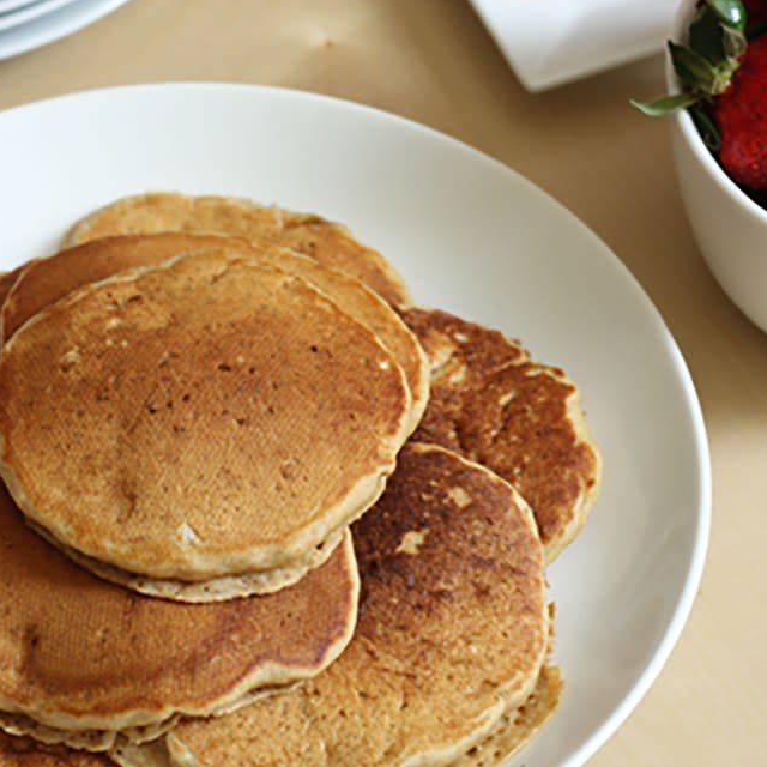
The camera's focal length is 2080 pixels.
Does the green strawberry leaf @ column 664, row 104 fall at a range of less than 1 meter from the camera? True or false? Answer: True.
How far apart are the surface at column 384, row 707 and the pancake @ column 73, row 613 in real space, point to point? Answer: Roughly 0.076 meters.
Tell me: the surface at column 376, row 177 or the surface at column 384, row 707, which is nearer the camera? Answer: The surface at column 384, row 707.
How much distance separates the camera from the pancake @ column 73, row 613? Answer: Roughly 0.486 meters.
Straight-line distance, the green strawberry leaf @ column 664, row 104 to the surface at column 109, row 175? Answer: Roughly 0.163 meters.
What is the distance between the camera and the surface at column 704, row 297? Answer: Roughly 0.612 meters.
